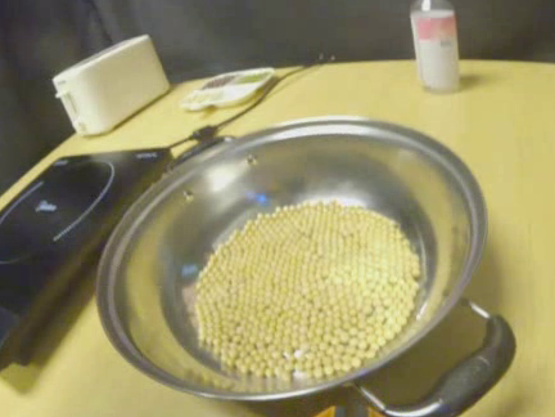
Between the pot near column 293, row 254 and the white toaster near column 111, row 85, which is nearer the lens?
=> The pot sits closer.
which of the bottle near column 433, row 35 and the flat black cooktop near column 34, row 254 does the camera see from farther away
=> The bottle lies farther out.
how far the flat black cooktop near column 34, row 254 from the spot at column 436, row 19
Report lengths in m. No need to be exact.
=> Looks like 0.57 meters.
How far is the spot at column 267, row 294 from me, looking through this camera? Report lengths in m. No need to be exact.
=> Roughly 0.30 meters from the viewpoint.
